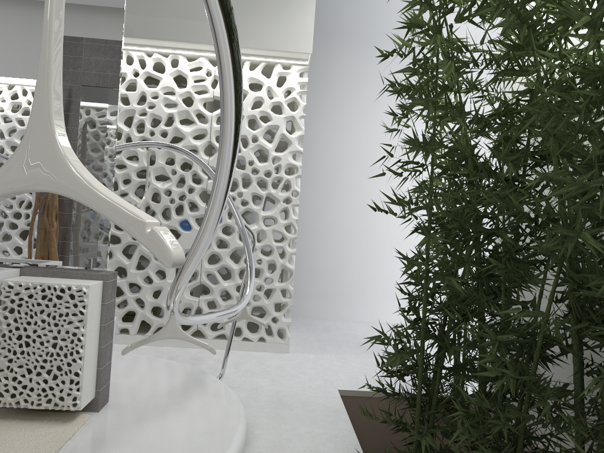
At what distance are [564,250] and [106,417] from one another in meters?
2.67

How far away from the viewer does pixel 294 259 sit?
578cm

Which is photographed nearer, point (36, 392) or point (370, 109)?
point (36, 392)

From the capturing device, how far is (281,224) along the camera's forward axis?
563cm

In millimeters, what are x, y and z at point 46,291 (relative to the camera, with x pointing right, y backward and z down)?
(-1425, -2921, 361)

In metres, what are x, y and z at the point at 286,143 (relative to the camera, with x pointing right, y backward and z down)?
(-0.17, -5.95, -0.95)

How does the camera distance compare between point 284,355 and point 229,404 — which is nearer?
point 229,404

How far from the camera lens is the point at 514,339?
7.75 feet

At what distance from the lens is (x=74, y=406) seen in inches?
117

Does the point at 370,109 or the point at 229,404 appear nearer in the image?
the point at 229,404

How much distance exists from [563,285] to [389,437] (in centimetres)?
186

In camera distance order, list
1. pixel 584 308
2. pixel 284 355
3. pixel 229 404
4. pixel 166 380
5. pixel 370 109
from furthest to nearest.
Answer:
pixel 370 109 > pixel 284 355 > pixel 166 380 > pixel 229 404 > pixel 584 308

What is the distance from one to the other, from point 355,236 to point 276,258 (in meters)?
2.58

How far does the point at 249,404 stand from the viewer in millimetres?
3969

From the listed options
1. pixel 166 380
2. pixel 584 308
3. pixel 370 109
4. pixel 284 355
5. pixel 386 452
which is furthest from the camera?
pixel 370 109

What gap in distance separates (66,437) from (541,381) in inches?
107

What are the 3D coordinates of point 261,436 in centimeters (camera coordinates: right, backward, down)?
(-26, -338, 136)

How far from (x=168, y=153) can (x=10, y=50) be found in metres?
2.35

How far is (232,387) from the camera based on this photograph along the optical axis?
171 inches

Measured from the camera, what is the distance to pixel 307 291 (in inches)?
312

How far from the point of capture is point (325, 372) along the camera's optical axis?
4.99 metres

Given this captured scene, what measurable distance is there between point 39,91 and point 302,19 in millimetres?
5009

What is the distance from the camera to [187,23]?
5170mm
